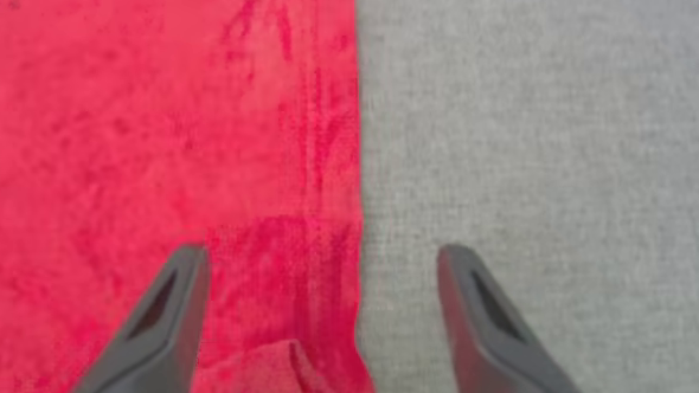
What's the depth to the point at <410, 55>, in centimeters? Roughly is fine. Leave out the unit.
19
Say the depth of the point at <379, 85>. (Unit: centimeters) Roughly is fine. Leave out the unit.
19
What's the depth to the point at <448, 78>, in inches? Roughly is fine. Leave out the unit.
8
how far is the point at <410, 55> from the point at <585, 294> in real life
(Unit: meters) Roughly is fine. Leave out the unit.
0.09
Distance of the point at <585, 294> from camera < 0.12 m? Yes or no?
No.
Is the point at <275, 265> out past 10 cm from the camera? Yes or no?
Yes.
